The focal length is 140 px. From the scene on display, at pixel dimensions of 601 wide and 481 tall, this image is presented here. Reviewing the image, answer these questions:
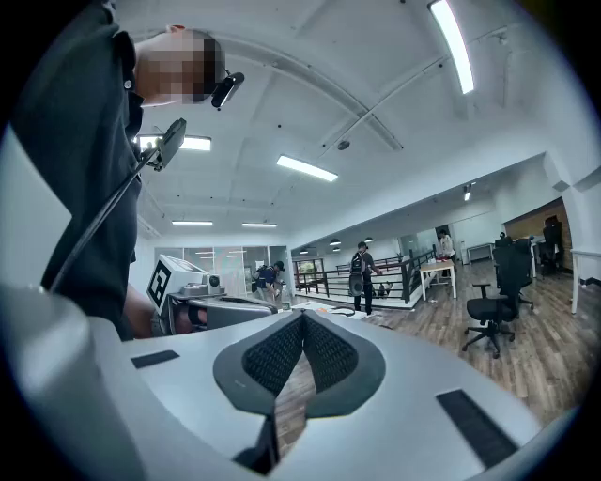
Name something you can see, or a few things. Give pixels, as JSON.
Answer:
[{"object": "black office chair", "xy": [494, 315]}]

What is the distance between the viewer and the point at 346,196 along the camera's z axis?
3.803 metres

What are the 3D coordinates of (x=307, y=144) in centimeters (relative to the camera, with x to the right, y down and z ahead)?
(8.0, -194.1, 255.8)

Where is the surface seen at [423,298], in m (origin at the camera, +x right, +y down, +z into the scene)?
(2.766, 1.347, 2.537)

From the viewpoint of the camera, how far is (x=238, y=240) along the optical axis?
5.139 metres

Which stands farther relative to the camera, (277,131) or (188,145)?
(277,131)

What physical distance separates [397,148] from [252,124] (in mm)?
2981

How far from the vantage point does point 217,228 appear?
4.824m

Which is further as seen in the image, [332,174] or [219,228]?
[219,228]

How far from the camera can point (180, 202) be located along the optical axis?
11.860 feet

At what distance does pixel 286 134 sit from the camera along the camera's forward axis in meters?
2.289

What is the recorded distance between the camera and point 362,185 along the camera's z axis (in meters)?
3.359

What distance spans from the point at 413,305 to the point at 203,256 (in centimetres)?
627.6

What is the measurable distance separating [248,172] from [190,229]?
3284 mm

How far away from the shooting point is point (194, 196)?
11.707 ft

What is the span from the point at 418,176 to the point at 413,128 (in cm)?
94.9

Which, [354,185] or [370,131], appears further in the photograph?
[354,185]

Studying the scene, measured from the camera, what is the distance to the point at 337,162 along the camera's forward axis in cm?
309.5
